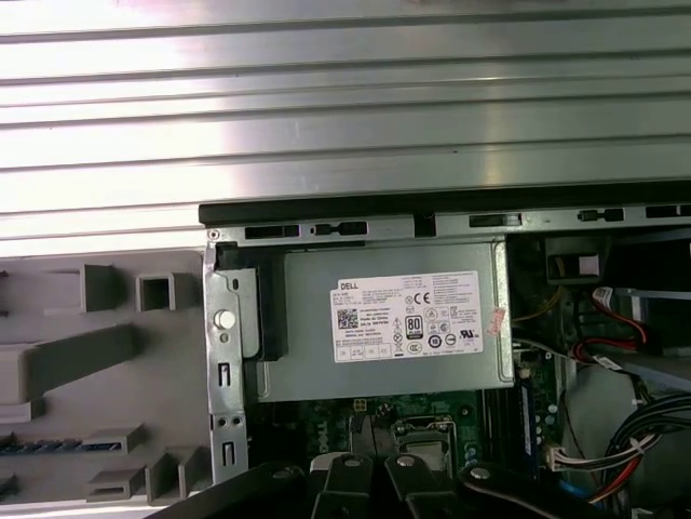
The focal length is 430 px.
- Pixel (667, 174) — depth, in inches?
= 15.0
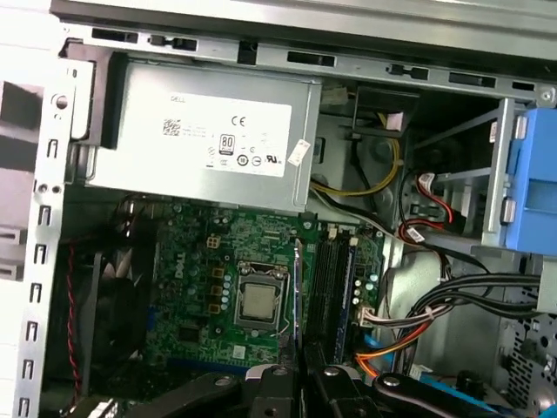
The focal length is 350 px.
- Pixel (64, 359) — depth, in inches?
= 8.2
